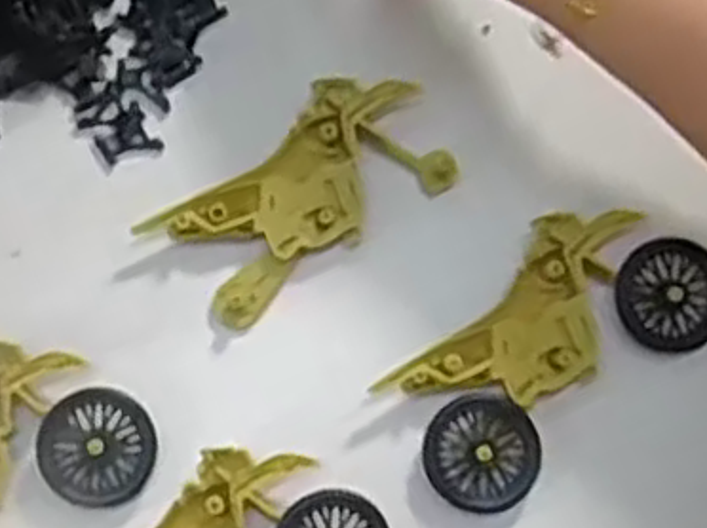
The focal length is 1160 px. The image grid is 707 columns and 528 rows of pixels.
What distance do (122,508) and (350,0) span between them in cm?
19.6

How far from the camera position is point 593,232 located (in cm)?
39.8

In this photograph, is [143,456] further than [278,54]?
No

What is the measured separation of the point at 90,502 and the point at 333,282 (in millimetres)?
110

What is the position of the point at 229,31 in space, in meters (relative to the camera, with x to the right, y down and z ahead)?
(-0.045, -0.083, 0.417)

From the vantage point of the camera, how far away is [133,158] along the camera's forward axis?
406 mm

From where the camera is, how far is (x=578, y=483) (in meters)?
0.389

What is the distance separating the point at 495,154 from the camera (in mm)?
413

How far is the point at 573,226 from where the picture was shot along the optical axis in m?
0.398

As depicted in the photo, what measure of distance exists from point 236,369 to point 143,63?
0.114 m

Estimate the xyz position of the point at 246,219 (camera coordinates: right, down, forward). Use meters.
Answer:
(-0.036, -0.015, 0.393)

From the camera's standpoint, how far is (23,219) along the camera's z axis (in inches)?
15.63

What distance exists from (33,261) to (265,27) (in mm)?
117

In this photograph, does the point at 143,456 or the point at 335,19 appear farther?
the point at 335,19

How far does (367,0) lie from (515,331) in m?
0.131

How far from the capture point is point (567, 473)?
1.275 ft

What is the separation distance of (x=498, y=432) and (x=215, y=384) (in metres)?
0.095

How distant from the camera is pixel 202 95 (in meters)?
0.412

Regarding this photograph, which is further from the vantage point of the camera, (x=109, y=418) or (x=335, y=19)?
(x=335, y=19)

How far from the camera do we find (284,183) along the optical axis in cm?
39.8

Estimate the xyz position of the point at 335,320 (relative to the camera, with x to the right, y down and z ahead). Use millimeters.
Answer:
(-6, 19, 396)
